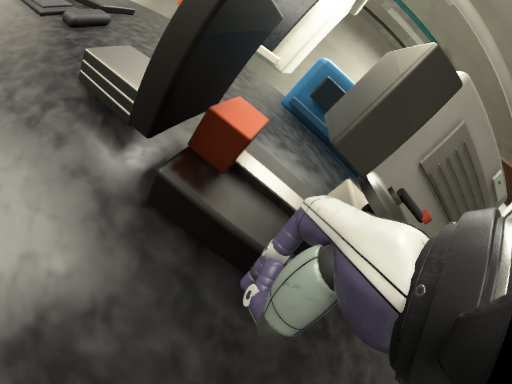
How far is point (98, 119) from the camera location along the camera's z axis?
0.771 feet

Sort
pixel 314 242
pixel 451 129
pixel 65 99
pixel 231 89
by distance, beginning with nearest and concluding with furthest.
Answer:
pixel 314 242
pixel 65 99
pixel 231 89
pixel 451 129

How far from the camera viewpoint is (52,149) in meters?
0.162

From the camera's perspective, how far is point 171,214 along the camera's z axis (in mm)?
219

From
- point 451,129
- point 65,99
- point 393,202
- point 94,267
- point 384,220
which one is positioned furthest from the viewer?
point 451,129

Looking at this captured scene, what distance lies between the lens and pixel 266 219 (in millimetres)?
245

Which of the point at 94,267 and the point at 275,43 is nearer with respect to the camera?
the point at 94,267

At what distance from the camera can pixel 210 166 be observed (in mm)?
241

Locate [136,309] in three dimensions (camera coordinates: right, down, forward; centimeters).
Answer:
(-11.1, 10.9, 14.6)

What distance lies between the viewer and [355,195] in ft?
1.113

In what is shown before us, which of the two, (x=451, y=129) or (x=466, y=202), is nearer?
(x=451, y=129)

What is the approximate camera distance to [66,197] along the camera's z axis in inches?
6.06

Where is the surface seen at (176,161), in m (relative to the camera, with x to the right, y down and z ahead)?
(-0.087, -0.033, 0.210)

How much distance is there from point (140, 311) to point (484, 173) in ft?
5.436

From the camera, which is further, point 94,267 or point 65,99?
point 65,99

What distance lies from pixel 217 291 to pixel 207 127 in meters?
0.185

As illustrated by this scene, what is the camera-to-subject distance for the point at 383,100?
136mm

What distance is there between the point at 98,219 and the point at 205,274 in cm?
13.5

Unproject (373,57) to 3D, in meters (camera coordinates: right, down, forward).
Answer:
(2.796, -3.200, 3.562)

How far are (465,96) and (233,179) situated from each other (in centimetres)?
124.5

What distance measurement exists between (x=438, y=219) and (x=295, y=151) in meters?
1.178

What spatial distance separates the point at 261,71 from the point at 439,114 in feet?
15.522

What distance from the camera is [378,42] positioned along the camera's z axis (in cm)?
330.7
